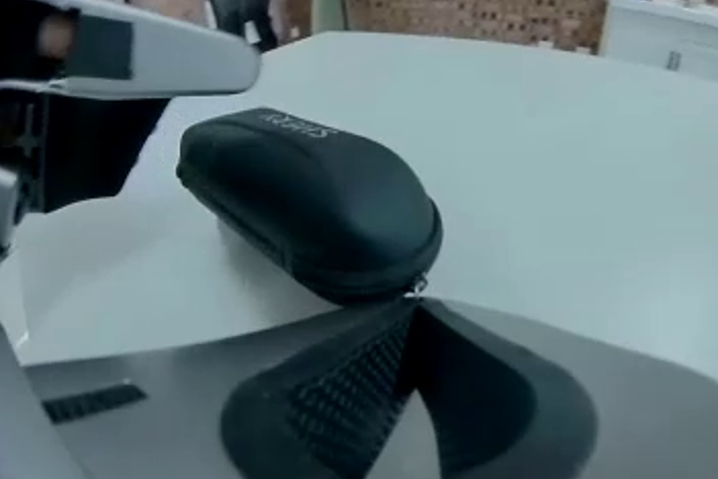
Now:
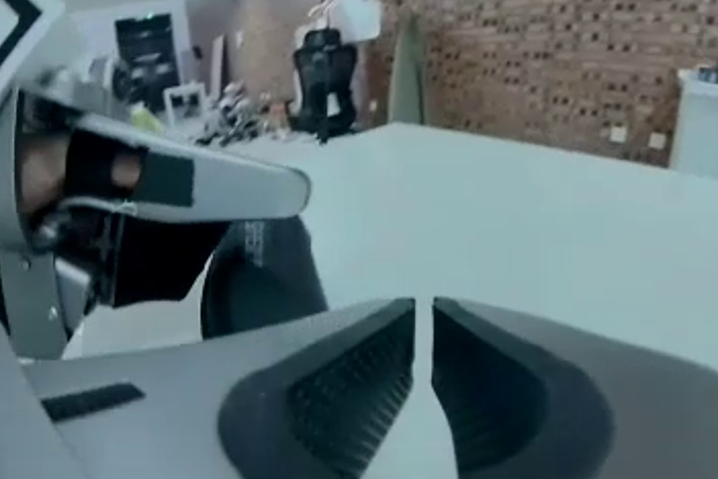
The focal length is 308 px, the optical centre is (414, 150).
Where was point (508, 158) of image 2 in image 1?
[448, 52]
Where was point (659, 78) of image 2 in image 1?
out of view
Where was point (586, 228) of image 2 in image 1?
[533, 101]
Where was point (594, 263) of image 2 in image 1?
[546, 127]
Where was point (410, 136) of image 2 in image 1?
[344, 42]
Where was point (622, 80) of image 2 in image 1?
out of view
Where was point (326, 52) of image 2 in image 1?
out of view
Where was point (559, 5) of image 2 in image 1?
out of view
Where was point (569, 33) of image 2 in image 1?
out of view
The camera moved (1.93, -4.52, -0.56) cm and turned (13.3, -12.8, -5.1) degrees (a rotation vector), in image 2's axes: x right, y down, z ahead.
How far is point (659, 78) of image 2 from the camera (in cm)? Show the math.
Same point in image 1: out of view, so can't triangulate
Depth by eye ≈ 147.0 cm
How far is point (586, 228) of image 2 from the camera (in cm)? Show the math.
Same point in image 1: (533, 101)
Lens distortion: too large to triangulate
Depth by eye ≈ 27.7 cm
